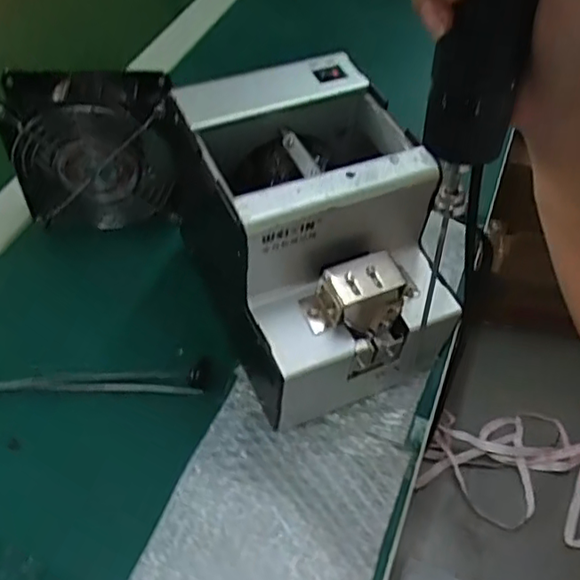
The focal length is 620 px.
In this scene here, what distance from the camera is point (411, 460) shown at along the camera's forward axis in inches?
16.20

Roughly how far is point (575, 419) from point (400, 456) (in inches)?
47.33

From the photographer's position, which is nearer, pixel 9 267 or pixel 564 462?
pixel 9 267

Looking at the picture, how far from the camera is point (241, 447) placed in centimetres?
39.8

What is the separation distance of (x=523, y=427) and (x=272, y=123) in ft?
3.579

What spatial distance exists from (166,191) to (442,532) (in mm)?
926

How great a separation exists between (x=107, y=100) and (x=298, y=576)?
13.39 inches

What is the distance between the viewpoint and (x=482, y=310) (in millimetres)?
1470

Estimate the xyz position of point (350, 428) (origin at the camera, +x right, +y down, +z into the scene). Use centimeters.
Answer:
(4.1, 9.3, 41.9)

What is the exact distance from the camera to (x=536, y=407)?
1.446 meters

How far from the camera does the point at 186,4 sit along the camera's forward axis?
0.671 meters

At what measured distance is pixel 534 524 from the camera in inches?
46.18

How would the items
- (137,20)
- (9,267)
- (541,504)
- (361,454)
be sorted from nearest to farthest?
1. (361,454)
2. (9,267)
3. (137,20)
4. (541,504)

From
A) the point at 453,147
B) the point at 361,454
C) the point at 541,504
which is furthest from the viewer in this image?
the point at 541,504

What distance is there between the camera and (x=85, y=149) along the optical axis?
1.491 ft

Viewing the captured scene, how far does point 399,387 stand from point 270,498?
0.401 ft

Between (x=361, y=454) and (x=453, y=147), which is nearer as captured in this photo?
(x=453, y=147)

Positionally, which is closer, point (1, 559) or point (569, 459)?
point (1, 559)

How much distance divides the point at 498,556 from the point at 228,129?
3.410 ft

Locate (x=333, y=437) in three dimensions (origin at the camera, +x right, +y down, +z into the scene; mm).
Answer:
(29, 98, 413)

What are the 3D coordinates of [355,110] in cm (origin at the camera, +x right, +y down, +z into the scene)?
(4.3, -11.8, 40.9)

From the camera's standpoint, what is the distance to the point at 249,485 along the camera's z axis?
37.8 centimetres

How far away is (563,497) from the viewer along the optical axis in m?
1.207
